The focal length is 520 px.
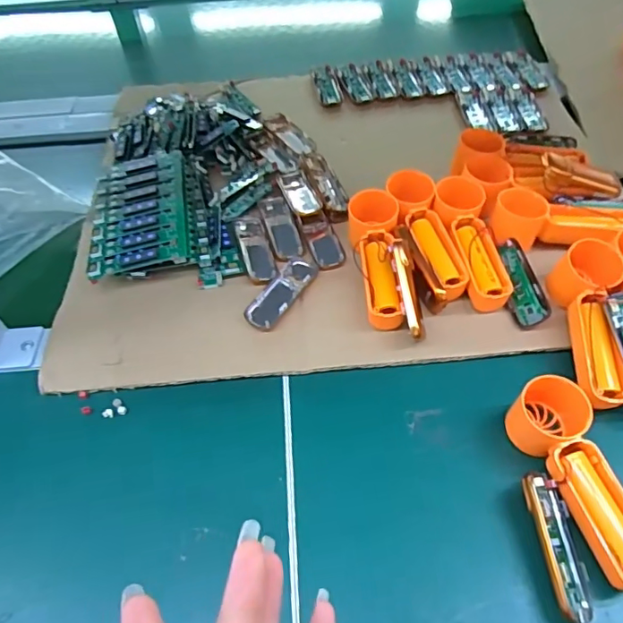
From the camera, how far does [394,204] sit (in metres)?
0.457

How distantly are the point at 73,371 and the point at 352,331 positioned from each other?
8.85 inches

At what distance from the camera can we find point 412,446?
37.1 centimetres

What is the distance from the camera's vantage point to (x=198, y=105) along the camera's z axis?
0.587 metres

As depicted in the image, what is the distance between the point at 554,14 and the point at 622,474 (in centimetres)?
64.4

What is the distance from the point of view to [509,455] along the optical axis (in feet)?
1.187

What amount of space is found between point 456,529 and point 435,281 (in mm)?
183

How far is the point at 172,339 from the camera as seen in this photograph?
0.427 m

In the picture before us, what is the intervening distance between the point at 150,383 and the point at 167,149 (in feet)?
0.931

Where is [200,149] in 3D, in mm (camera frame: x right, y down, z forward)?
(-119, -175, 556)

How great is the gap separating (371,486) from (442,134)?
1.350ft

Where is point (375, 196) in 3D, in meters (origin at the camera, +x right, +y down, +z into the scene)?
(0.056, -0.102, 0.457)

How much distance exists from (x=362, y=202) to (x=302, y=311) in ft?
0.360

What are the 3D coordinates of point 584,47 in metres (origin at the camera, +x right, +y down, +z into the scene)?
(0.363, -0.351, 0.689)

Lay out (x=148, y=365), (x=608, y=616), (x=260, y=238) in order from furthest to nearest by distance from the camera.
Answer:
1. (x=260, y=238)
2. (x=148, y=365)
3. (x=608, y=616)

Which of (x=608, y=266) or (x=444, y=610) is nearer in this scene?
(x=444, y=610)

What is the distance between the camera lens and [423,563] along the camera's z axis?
0.328 metres

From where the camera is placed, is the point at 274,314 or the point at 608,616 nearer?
the point at 608,616

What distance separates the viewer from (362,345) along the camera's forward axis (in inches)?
16.42

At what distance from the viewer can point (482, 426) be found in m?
0.375

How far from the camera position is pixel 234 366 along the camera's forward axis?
0.410 metres

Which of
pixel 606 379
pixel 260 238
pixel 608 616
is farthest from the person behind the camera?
pixel 260 238
